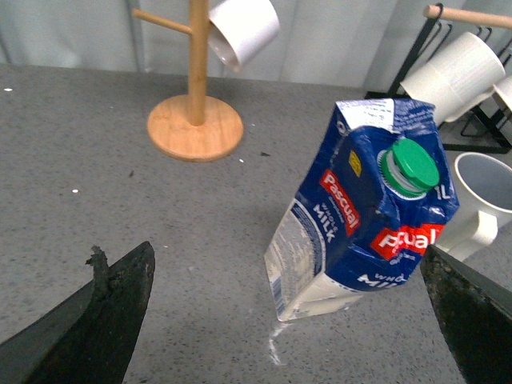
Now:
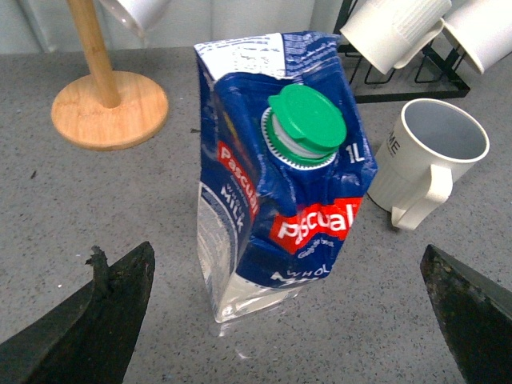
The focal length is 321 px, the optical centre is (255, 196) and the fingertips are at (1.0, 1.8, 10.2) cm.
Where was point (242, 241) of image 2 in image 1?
[337, 248]
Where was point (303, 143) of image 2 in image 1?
[413, 180]
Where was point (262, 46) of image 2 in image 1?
[381, 108]
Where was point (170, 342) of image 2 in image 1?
[239, 330]
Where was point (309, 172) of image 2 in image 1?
[408, 201]
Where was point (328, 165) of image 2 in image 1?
[422, 198]
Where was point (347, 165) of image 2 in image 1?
[435, 200]
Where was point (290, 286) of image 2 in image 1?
[370, 289]
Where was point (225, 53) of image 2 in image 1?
[358, 111]
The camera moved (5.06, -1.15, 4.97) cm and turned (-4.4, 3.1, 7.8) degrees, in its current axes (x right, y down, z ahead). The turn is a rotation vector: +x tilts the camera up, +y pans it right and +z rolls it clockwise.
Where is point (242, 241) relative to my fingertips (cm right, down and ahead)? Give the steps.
Match in image 1: (337, 248)
Lens distortion: small
Without the rotation = (337, 248) rotated by (4.4, -3.1, -7.8) degrees = (323, 212)
Disparity in x = 323 - 242 = 81 px
Pixels from centre = 323 - 255 = 68 px
Depth = (focal length * move right - pixels from centre * move ahead) / disparity = (321 * 5.06 - 68 * 4.97) / 81 = (1624.26 - 337.96) / 81 = 1286.3 / 81 = 15.9 cm
Right of the camera = (x - centre x) * depth / focal length = (242 - 255) * 15.9 / 321 = -0.6 cm
Down from the camera = (y - centre y) * depth / focal length = (241 - 196) * 15.9 / 321 = 2.2 cm
From the fingertips = (right, down, depth) - fingertips = (-0.6, 2.2, 15.9) - (1.0, 1.8, 10.2) = (-1.6, 0.4, 5.7) cm
Would closing now pinch that exact spot? no
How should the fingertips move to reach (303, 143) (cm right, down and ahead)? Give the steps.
Match in image 1: (413, 180)
Lens distortion: small
Without the rotation = (413, 180) rotated by (4.4, -3.1, -7.8) degrees = (388, 136)
Disparity in x = 388 - 303 = 85 px
Pixels from centre = 388 - 255 = 133 px
Depth = (focal length * move right - pixels from centre * move ahead) / disparity = (321 * 5.06 - 133 * 4.97) / 85 = (1624.26 - 661.01) / 85 = 963.25 / 85 = 11.3 cm
Right of the camera = (x - centre x) * depth / focal length = (303 - 255) * 11.3 / 321 = 1.7 cm
Down from the camera = (y - centre y) * depth / focal length = (143 - 196) * 11.3 / 321 = -1.9 cm
From the fingertips = (right, down, depth) - fingertips = (1.7, -1.9, 11.3) - (1.0, 1.8, 10.2) = (0.7, -3.7, 1.1) cm
Would closing now pinch that exact spot? no
